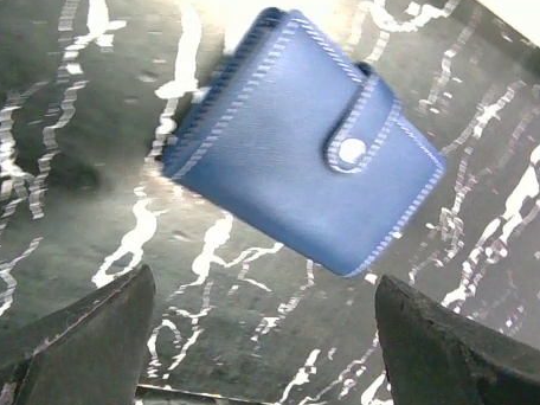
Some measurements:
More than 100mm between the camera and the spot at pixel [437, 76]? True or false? true
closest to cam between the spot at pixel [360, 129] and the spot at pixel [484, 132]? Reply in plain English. Of the spot at pixel [360, 129] and the spot at pixel [484, 132], the camera is closer to the spot at pixel [360, 129].
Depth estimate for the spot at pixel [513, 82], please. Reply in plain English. The estimated depth of the spot at pixel [513, 82] from the camera is 233mm.
